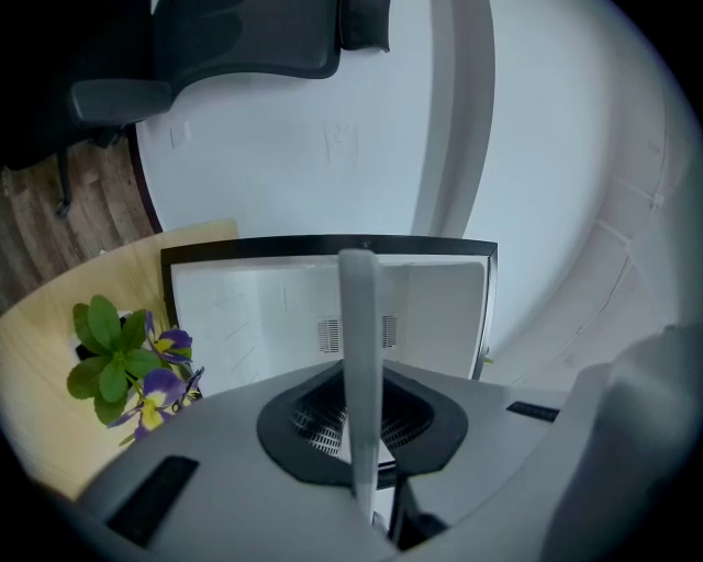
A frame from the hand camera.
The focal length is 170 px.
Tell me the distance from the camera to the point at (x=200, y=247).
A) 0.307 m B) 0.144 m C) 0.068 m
B)

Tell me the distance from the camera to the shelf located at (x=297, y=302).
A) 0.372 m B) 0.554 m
A)

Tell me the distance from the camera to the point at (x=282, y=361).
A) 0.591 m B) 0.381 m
B)

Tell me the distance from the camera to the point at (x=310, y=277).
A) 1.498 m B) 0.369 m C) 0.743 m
B)

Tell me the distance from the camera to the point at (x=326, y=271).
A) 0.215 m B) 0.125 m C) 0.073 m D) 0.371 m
D)

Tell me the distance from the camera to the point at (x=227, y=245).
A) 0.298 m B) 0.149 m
B)

